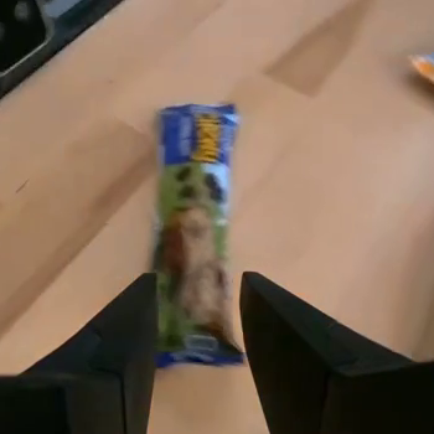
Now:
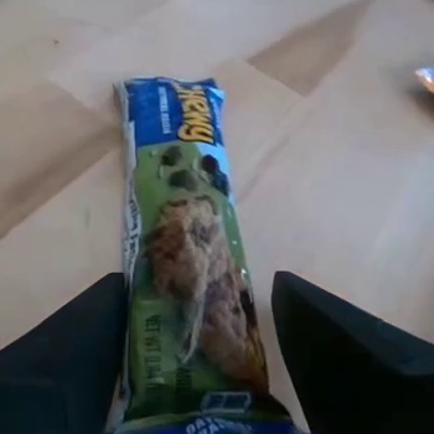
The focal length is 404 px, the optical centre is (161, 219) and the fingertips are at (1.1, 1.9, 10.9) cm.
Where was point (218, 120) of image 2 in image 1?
[226, 143]
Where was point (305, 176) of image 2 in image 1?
[312, 164]
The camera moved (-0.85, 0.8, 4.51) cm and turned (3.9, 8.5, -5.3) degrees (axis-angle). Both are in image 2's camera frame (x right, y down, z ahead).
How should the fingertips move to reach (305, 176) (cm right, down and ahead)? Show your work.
In image 1: (312, 164)
Lens distortion: small
Without the rotation = (312, 164) rotated by (-3.9, -8.5, 5.3) degrees = (249, 204)
Parallax in x = 249 - 305 = -56 px
Pixels from centre = 249 - 161 = 88 px
Depth = (focal length * move right - pixels from centre * move ahead) / parallax = (404 * (-0.85) - 88 * 4.51) / (-56) = (-343.4 - 396.88) / (-56) = -740.28 / (-56) = 13.2 cm
Right of the camera = (x - centre x) * depth / focal length = (305 - 161) * 13.2 / 404 = 4.7 cm
Down from the camera = (y - centre y) * depth / focal length = (176 - 219) * 13.2 / 404 = -1.4 cm
From the fingertips = (right, down, depth) - fingertips = (4.7, -1.4, 13.2) - (1.1, 1.9, 10.9) = (3.6, -3.3, 2.3) cm
Between the fingers? no
